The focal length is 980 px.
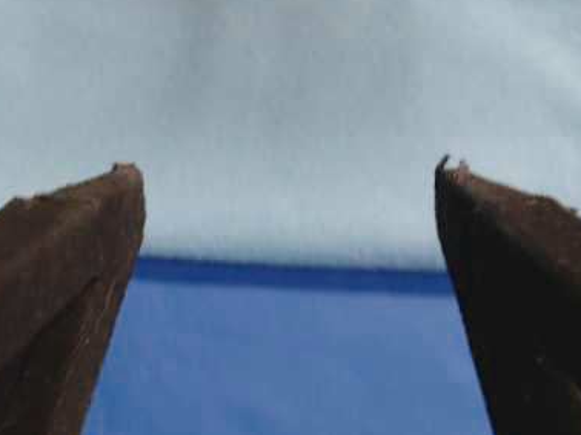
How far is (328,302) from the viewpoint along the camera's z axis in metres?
0.335

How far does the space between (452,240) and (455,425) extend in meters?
0.171

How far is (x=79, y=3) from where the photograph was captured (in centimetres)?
39.9

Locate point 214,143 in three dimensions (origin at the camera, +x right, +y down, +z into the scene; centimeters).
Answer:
(-2.8, -2.7, 36.1)

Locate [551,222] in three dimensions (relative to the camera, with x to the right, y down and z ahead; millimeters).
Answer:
(34, 1, 128)

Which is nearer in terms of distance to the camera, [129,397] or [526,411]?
[526,411]

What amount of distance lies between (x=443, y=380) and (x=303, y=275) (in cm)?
5.9

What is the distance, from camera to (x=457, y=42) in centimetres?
38.4

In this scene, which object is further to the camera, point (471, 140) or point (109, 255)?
point (471, 140)

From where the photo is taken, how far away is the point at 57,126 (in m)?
0.367

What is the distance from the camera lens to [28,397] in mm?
132

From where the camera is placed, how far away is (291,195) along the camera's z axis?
34.8cm

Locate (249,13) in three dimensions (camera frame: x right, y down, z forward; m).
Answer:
(-0.017, -0.083, 0.393)

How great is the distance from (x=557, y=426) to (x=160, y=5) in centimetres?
30.6

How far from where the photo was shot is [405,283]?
1.109 ft

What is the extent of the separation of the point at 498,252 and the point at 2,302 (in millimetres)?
64

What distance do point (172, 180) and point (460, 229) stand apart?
8.44 inches

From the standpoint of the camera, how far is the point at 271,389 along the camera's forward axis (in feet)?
1.049

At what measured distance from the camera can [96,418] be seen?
315 mm

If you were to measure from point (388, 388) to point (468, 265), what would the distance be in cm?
17.8

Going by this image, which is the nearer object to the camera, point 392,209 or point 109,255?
point 109,255
